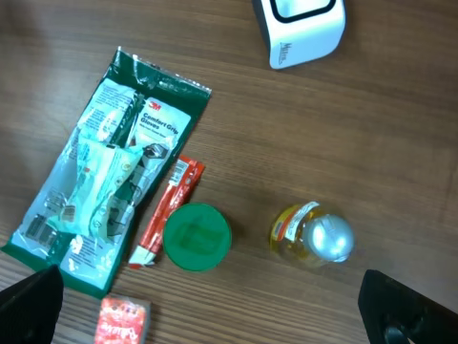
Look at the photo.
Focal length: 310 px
From which side of the photo should a sideways-moving cover start so that the yellow bottle seen at (312, 234) stays visible longer than the green lid, right or left? Return JSON.
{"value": "left"}
For someone opposite the camera, to bring the yellow bottle seen at (312, 234) closer to the green lid, should I say move it to your right or left? Return JSON.
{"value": "right"}
